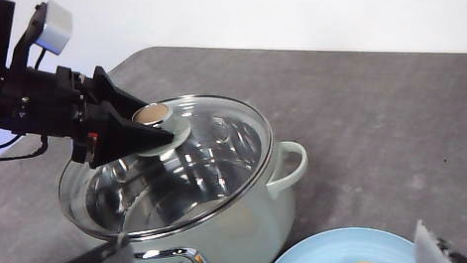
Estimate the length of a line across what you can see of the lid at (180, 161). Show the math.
Physical size ≈ 22.5 cm
Edge pixels: (79, 228), (257, 111)
Size in pixels = √((257 - 79)² + (228 - 111)²) = 213 px
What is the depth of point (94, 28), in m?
1.12
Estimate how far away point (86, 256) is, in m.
0.11
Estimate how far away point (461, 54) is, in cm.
76.9
